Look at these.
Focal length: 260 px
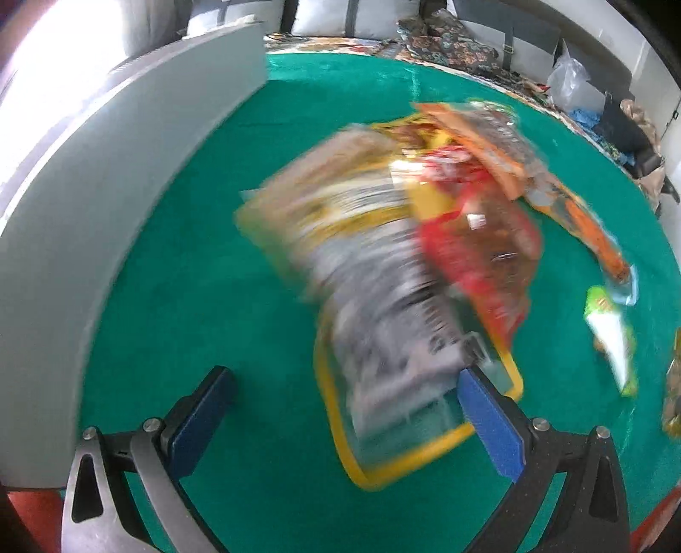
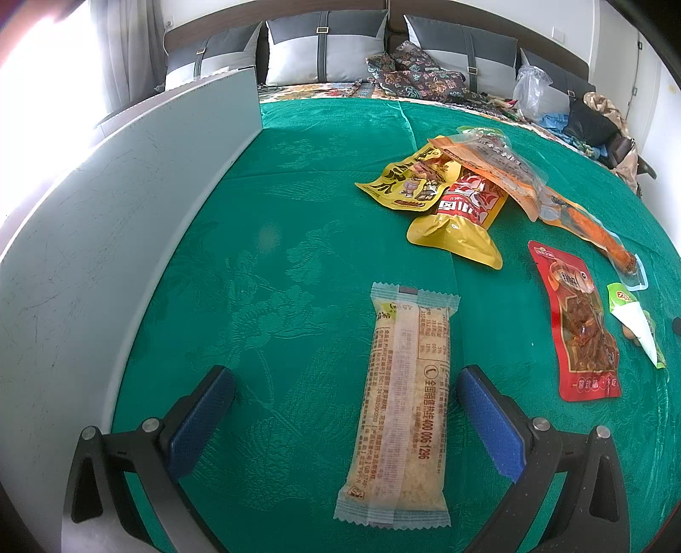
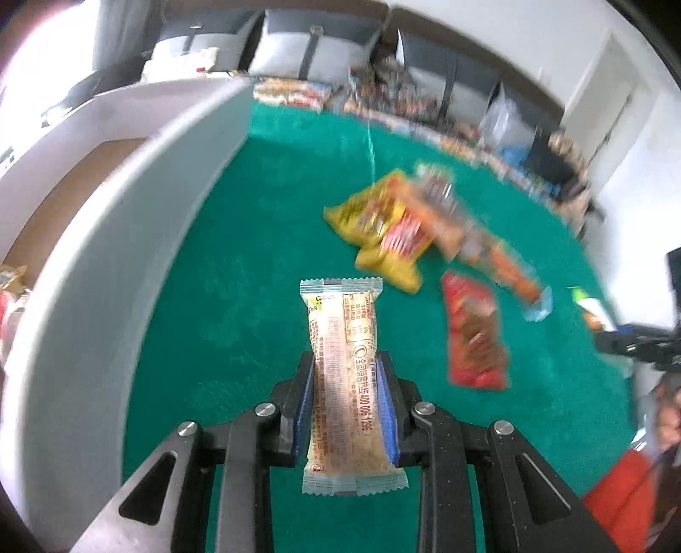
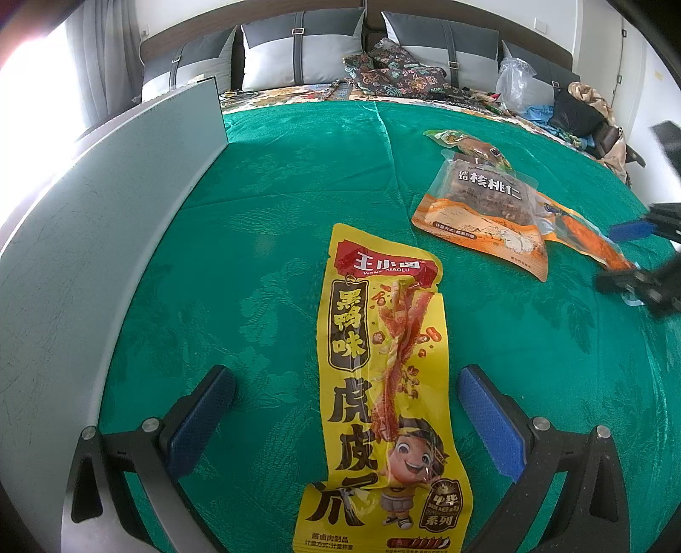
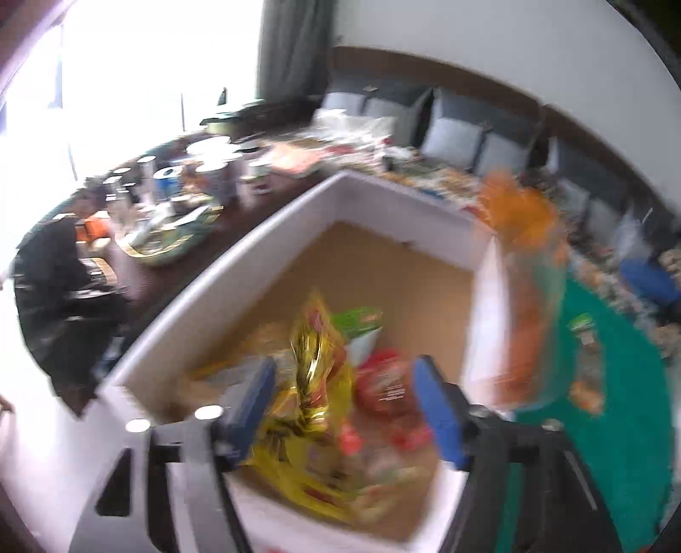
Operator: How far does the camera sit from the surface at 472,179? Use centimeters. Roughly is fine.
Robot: 108
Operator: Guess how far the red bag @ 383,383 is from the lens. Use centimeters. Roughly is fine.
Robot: 27
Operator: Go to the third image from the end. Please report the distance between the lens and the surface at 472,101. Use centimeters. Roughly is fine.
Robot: 96
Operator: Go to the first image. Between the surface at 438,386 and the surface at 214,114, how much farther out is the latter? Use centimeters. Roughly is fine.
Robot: 11
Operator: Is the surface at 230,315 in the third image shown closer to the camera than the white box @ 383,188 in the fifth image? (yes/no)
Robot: Yes
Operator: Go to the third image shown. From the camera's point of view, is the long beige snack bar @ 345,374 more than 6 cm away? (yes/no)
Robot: Yes
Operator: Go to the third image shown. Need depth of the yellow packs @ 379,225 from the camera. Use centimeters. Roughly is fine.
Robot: 27
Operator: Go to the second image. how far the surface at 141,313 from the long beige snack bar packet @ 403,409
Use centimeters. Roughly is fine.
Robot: 16
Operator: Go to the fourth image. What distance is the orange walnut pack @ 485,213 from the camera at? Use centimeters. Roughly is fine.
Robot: 17
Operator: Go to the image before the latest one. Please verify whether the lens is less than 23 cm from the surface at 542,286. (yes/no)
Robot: Yes
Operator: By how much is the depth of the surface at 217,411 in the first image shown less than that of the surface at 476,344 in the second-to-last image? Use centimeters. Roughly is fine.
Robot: 3
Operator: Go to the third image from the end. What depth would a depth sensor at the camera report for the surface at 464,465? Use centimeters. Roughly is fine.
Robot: 5
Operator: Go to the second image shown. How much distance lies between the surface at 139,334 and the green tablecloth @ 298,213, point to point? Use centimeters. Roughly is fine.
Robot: 14
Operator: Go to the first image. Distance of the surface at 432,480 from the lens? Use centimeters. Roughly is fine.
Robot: 9
